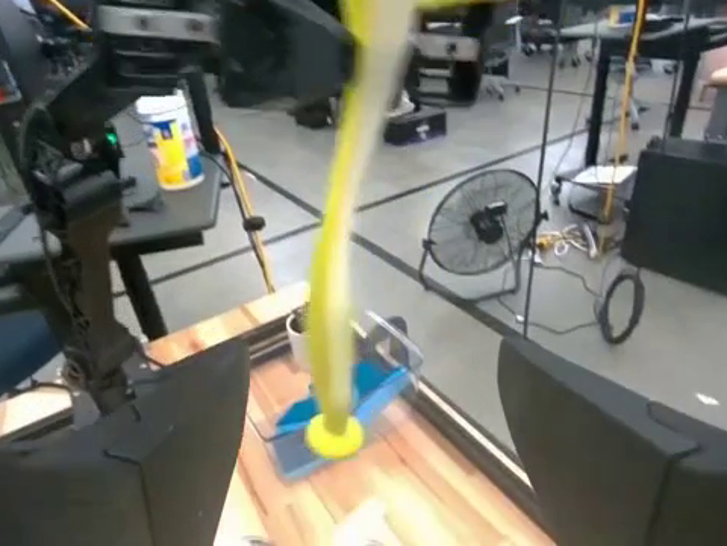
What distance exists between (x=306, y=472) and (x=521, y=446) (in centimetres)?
57.0

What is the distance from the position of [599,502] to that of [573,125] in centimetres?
491.1

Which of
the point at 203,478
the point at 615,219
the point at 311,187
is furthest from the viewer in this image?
the point at 311,187

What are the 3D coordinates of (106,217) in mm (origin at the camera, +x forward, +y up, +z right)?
(516, 60, -280)

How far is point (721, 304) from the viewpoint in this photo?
2.20 m

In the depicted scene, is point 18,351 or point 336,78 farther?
point 18,351

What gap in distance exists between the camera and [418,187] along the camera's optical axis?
372.5 cm

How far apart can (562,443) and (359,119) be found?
0.12 meters

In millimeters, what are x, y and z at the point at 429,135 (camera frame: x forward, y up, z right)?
(4799, 1325, 627)

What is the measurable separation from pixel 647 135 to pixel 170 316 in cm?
384.6

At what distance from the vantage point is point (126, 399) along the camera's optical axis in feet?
2.29

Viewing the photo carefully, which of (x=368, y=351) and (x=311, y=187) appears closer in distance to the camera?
(x=368, y=351)

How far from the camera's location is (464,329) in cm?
222.2

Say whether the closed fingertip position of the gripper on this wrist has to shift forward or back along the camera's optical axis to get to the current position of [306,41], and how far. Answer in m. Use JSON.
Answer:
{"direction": "forward", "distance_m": 0.061}

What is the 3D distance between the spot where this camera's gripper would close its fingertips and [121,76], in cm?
17.9

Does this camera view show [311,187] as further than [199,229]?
Yes

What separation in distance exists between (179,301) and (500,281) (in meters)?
1.70

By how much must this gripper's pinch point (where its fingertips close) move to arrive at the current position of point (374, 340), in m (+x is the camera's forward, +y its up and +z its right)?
(0.660, -0.086, 0.013)

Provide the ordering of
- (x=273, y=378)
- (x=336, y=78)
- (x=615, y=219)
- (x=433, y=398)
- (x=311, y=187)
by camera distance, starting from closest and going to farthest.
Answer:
(x=336, y=78)
(x=433, y=398)
(x=273, y=378)
(x=615, y=219)
(x=311, y=187)

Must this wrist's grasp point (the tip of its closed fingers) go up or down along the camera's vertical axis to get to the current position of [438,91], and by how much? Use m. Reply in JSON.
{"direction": "up", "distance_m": 0.118}

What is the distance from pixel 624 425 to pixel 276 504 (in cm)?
59.6

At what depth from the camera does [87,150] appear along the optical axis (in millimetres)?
478

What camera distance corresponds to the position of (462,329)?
7.295 feet

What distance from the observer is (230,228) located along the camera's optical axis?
3.39 m

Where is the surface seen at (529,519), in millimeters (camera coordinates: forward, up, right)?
(550, -272, 182)

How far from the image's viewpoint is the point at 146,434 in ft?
0.20

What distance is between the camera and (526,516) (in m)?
0.55
